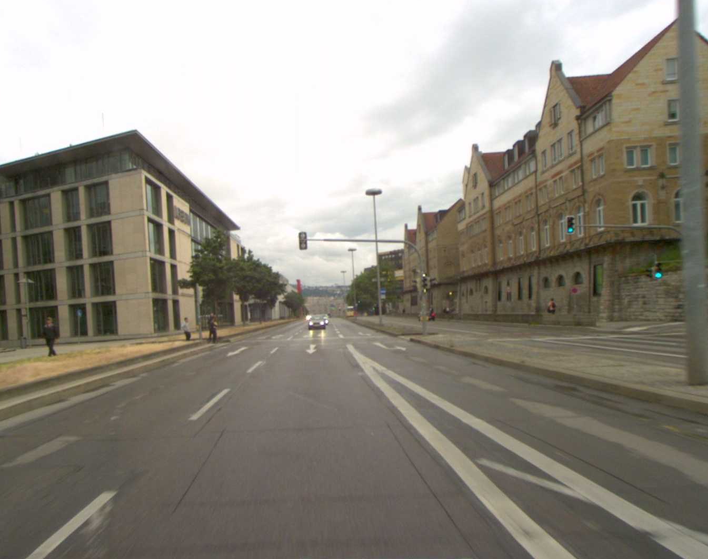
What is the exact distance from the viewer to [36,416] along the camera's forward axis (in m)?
7.87

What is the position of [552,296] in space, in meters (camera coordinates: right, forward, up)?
(17.26, 44.66, -1.70)

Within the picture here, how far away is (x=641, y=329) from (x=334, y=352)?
57.3ft

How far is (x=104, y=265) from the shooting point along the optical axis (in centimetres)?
4446

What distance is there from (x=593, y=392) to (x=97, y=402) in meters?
9.64

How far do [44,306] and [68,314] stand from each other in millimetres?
3753

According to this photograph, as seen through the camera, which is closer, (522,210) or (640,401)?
(640,401)

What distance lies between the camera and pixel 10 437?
6424mm

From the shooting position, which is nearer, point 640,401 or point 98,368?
point 640,401

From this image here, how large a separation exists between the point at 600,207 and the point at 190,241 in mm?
40398

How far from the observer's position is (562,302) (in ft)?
141

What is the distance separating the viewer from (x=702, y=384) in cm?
791

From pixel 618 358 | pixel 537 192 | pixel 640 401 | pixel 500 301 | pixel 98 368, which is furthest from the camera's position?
pixel 500 301

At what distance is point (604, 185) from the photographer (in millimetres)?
37272

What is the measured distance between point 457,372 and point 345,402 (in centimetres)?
453

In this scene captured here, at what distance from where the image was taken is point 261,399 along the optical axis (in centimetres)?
920

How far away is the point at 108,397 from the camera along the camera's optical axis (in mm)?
9628

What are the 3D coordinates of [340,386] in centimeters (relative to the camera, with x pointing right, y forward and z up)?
(-35, 1032, -236)

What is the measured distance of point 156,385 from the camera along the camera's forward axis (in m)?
11.3

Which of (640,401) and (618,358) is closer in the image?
(640,401)

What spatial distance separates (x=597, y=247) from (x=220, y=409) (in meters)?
35.5

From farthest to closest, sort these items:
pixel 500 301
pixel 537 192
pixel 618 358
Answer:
pixel 500 301
pixel 537 192
pixel 618 358

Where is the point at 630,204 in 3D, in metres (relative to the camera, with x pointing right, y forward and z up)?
(18.69, 35.82, 4.95)
